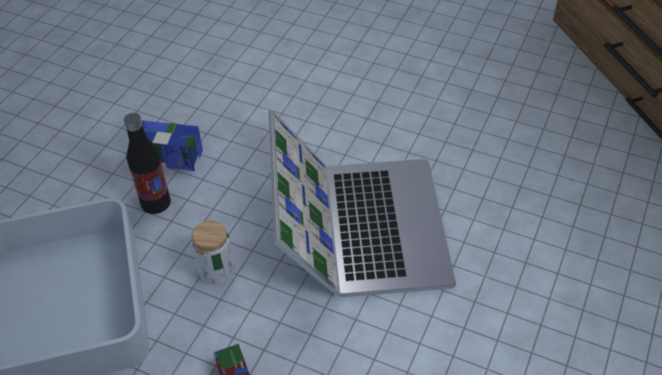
Q1. What's the length of the vector from the laptop at [357, 220] to the jar at [213, 252]?
(1) 0.71 m
(2) 1.08 m
(3) 0.30 m
(4) 0.46 m
A1. 3

Q2. Camera-to-point [317, 151] range?
(1) 0.39 m
(2) 3.49 m
(3) 0.81 m
(4) 1.68 m
A2. 4

Q3. Straight-line distance, the box at [176, 144] to the bottle at [146, 168]?
(1) 0.07 m
(2) 0.14 m
A3. 2

Q4. distance camera point [365, 198]
(1) 1.58 m
(2) 0.85 m
A4. 1

Q5. Check if the jar at [213, 252] is closer to camera than the box at [176, 144].
(1) No
(2) Yes
A5. 2

Q6. Camera-to-laptop at [357, 220] range?
(1) 0.87 m
(2) 1.54 m
A6. 2

Q7. How far are point [132, 132] and point [317, 151] from each other?
(1) 0.19 m
(2) 0.41 m
A7. 2

Q8. Of point [36, 166] and point [132, 132], which lies nearer to the camera?
(1) point [36, 166]
(2) point [132, 132]
A8. 2

